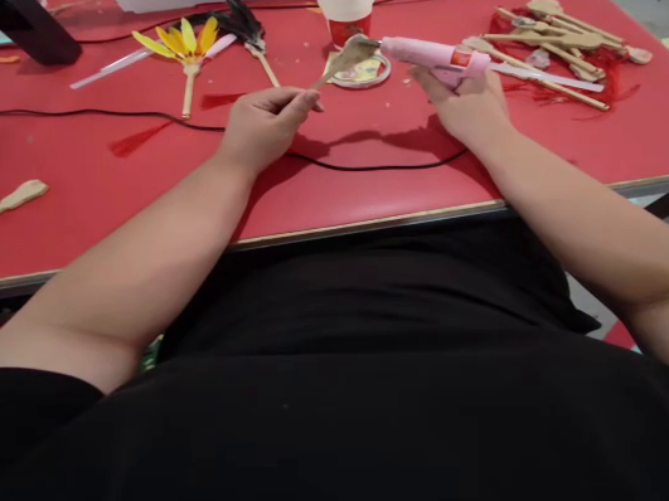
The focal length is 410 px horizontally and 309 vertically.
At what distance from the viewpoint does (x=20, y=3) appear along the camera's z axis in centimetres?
49.2

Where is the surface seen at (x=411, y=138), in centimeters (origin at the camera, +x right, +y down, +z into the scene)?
(9.1, -17.5, 45.8)

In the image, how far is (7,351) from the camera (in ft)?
1.04

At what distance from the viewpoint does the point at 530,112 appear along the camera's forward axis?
45.7 cm

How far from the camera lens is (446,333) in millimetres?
270

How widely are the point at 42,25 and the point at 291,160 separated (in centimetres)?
44.4

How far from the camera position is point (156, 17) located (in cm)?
63.2

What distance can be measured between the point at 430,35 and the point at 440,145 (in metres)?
0.26

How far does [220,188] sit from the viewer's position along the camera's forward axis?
15.38 inches

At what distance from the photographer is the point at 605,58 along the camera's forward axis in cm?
47.1

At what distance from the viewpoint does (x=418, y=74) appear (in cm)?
37.9

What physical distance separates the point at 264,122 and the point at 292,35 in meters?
0.31

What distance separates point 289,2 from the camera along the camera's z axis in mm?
598

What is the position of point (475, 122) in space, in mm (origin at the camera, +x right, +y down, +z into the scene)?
(138, -164, 369)

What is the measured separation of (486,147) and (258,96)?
239 mm

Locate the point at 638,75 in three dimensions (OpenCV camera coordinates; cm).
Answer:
(39.6, -29.9, 45.9)
